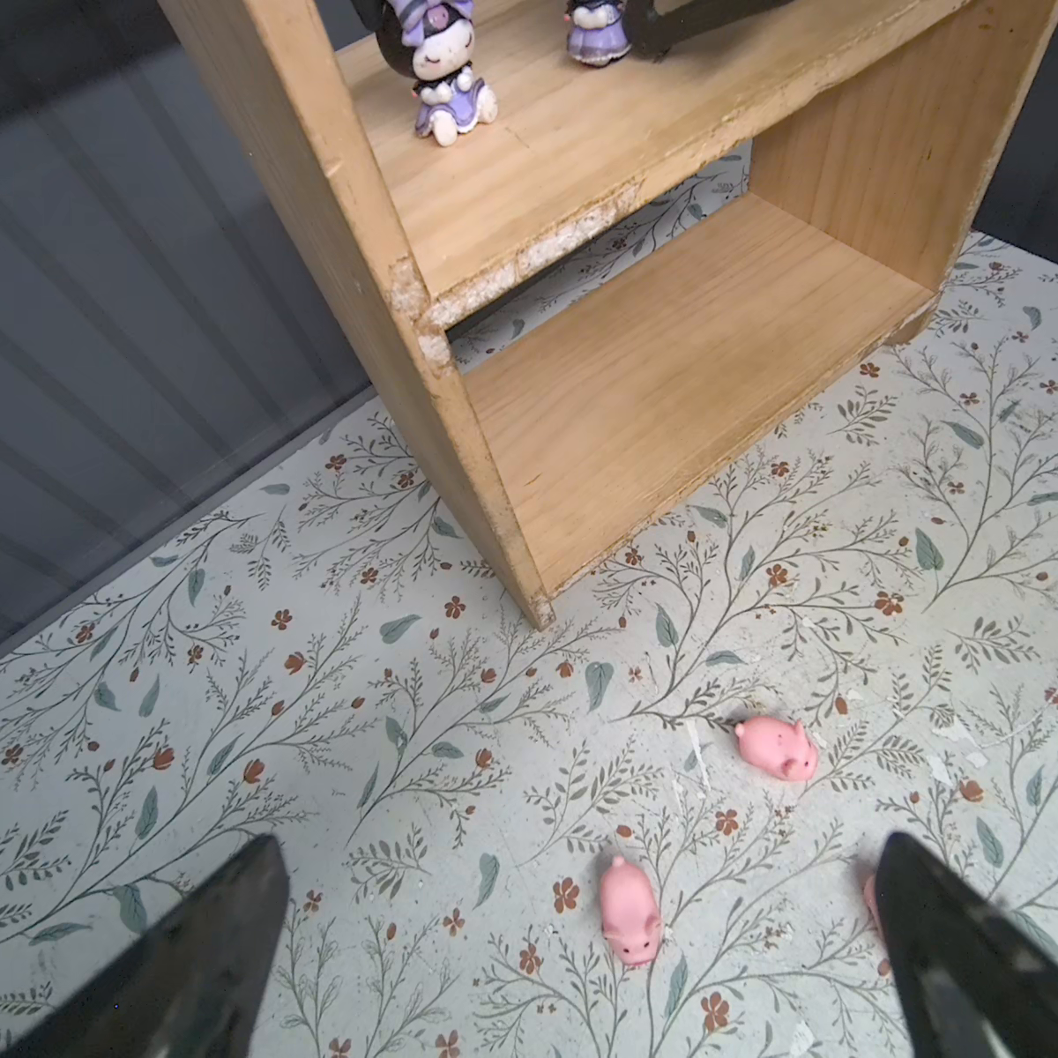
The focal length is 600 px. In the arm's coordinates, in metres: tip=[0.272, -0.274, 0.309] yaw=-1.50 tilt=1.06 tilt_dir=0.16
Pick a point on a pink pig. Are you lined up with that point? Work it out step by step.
Pink pig: pixel (628, 894)
Going straight down, the gripper lands at: (655, 930)
Offset right in the image ≈ -0.014 m
Offset up in the image ≈ 0.016 m
Image right, in the arm's axes = (cos(yaw), sin(yaw)) = (cos(-1.50), sin(-1.50)) = (0.071, -0.997)
Image up, in the arm's axes = (-sin(yaw), cos(yaw)) = (0.997, 0.071)
Move = offset right × image right + offset up × image up = -0.014 × (0.071, -0.997) + 0.016 × (0.997, 0.071) = (0.015, 0.015) m
Target = tip + move = (0.272, -0.274) + (0.015, 0.015) = (0.287, -0.259) m
Length of the move = √(0.015² + 0.015²) = 0.021 m
Lined up (within 0.02 m)? 0.021 ≥ 0.02, so no
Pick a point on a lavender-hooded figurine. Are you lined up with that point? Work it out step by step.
Lavender-hooded figurine: pixel (599, 41)
Going straight down, the gripper lands at: (655, 930)
Offset right in the image ≈ 0.011 m (measured in the arm's xy plane; from this camera angle, the point appears left of the landing spot)
Offset up in the image ≈ 0.288 m
Image right, in the arm's axes = (cos(yaw), sin(yaw)) = (cos(-1.50), sin(-1.50)) = (0.071, -0.997)
Image up, in the arm's axes = (-sin(yaw), cos(yaw)) = (0.997, 0.071)
Move = offset right × image right + offset up × image up = 0.011 × (0.071, -0.997) + 0.288 × (0.997, 0.071) = (0.288, 0.009) m
Target = tip + move = (0.272, -0.274) + (0.288, 0.009) = (0.560, -0.265) m
Length of the move = √(0.288² + 0.009²) = 0.288 m
Lined up (within 0.02 m)? 0.288 ≥ 0.02, so no
